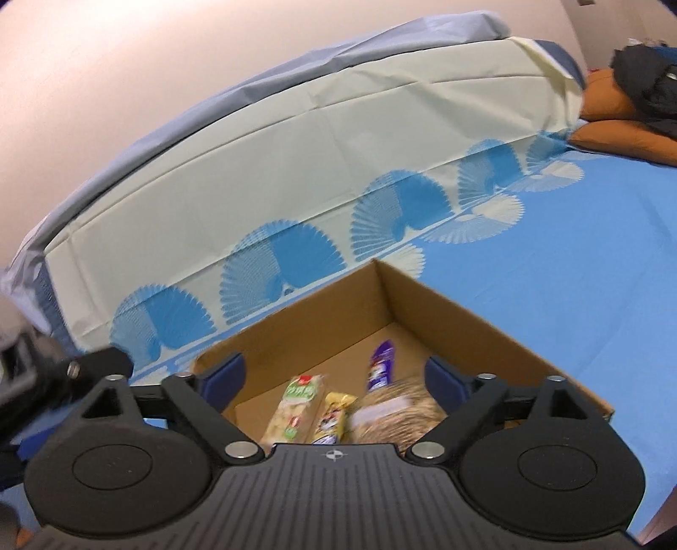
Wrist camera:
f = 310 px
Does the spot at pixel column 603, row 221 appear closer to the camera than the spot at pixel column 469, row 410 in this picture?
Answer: Nope
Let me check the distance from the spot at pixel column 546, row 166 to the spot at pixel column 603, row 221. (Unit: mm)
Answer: 404
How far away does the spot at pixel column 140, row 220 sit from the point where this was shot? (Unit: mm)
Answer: 559
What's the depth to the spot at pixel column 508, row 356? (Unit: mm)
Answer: 208
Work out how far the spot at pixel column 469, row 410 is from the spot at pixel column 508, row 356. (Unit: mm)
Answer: 170
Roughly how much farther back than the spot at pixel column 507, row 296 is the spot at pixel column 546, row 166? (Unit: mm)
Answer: 328
